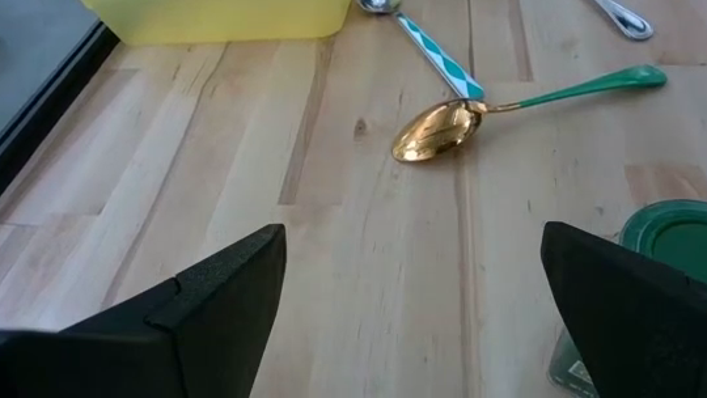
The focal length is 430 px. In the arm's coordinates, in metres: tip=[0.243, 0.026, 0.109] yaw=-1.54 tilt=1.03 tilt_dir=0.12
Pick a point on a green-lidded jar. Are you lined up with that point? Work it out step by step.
Green-lidded jar: at (689, 233)
Where the gripper would land if lowered vertically: (436, 363)
Gap right in the picture ~ 0.077 m
Gap up in the picture ~ 0.008 m
Picture right, in the arm's axes = (cos(yaw), sin(yaw)) = (cos(-1.54), sin(-1.54)) = (0.031, -1.000)
Picture up, in the arm's axes = (-sin(yaw), cos(yaw)) = (1.000, 0.031)
Move = gap right * picture right + gap up * picture up = 0.077 * (0.031, -1.000) + 0.008 * (1.000, 0.031) = (0.010, -0.077) m
Goal = tip + move = (0.243, 0.026) + (0.010, -0.077) = (0.253, -0.051) m
Distance to move = sqrt(0.010**2 + (-0.077)**2) = 0.078 m
Lined up (within 0.02 m)? 0.078 >= 0.02, so no
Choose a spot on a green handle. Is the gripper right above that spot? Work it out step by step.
Green handle: at (644, 76)
Where the gripper would land if lowered vertically: (436, 363)
Gap right in the picture ~ 0.158 m
Gap up in the picture ~ 0.176 m
Picture right, in the arm's axes = (cos(yaw), sin(yaw)) = (cos(-1.54), sin(-1.54)) = (0.031, -1.000)
Picture up, in the arm's axes = (-sin(yaw), cos(yaw)) = (1.000, 0.031)
Move = gap right * picture right + gap up * picture up = 0.158 * (0.031, -1.000) + 0.176 * (1.000, 0.031) = (0.181, -0.153) m
Goal = tip + move = (0.243, 0.026) + (0.181, -0.153) = (0.424, -0.127) m
Distance to move = sqrt(0.181**2 + (-0.153)**2) = 0.237 m
Lined up (within 0.02 m)? 0.237 >= 0.02, so no
